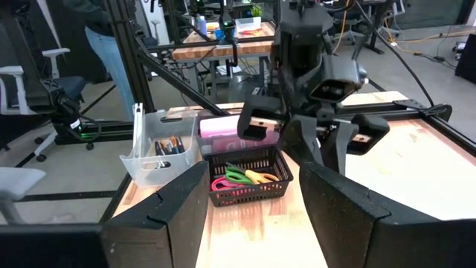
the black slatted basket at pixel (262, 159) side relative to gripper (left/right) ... right
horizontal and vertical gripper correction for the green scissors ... 1.4 centimeters to the left, then 19.3 centimeters down
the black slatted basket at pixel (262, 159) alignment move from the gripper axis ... 4.2 centimeters to the right, then 17.8 centimeters down
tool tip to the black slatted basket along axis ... 36.2 centimeters
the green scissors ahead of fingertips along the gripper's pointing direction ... 32.2 centimeters
